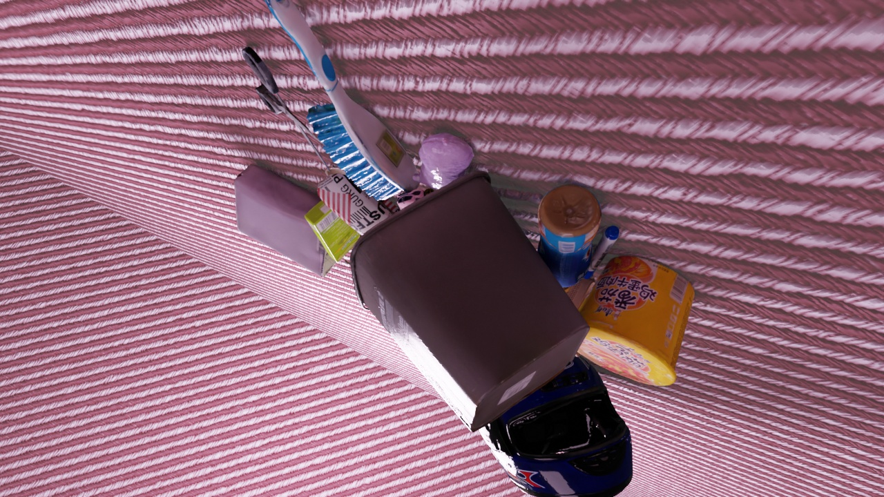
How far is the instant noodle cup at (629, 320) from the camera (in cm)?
75.4
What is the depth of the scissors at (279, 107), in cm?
78.9
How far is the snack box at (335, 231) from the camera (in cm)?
105.9
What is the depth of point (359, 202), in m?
0.93
